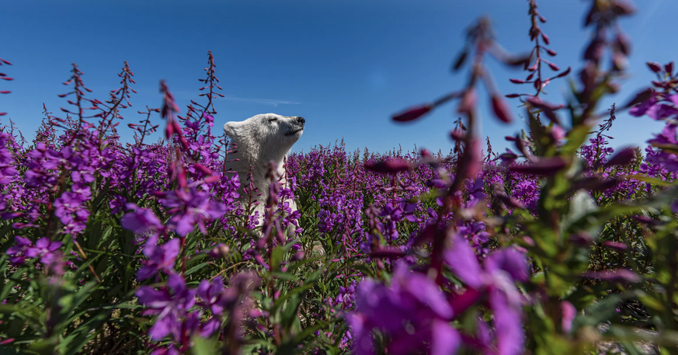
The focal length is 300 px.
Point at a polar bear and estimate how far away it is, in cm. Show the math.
Position in the image: (262, 151)
Opposite edges: (259, 222), (272, 113)
Size in the image = √((272 − 259)² + (222 − 113)²) = 110 px
Physical size ≈ 65.0 cm
Distance from the camera = focal length × physical size ÷ size in the image = 300 × 65.0 ÷ 110 = 177.3 cm
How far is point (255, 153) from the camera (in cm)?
174.5
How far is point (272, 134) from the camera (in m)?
1.800
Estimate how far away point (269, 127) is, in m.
1.834
